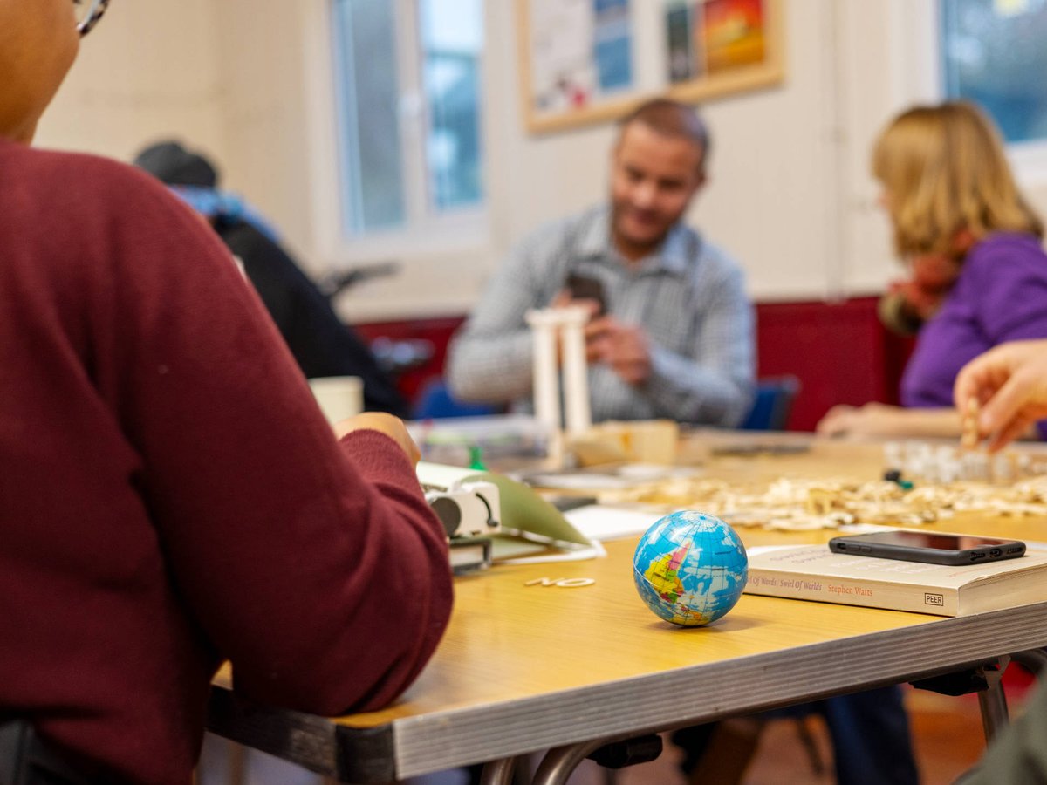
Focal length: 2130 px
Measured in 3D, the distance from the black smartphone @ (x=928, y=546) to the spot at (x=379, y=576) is 427 mm.
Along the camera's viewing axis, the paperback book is 1318 mm out.
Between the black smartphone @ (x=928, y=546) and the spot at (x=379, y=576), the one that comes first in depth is the spot at (x=379, y=576).
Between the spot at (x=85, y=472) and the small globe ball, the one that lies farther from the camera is the small globe ball.
